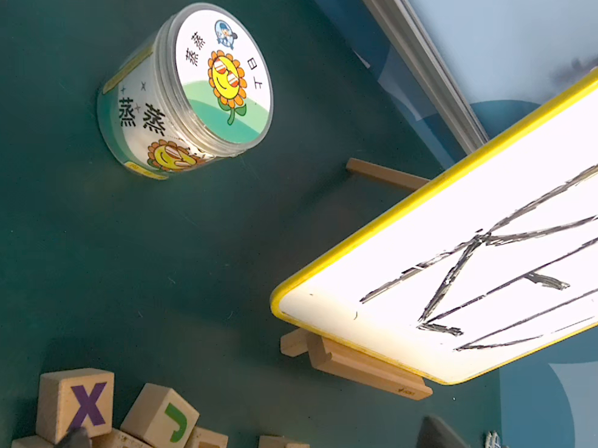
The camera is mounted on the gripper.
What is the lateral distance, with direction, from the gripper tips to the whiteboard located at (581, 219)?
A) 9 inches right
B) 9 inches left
A)

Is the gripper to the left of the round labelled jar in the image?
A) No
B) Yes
A)

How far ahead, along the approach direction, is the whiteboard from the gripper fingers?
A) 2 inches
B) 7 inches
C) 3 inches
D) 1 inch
B)

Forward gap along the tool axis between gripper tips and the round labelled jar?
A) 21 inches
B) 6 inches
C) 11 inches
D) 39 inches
B)

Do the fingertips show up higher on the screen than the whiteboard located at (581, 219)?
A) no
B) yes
A)

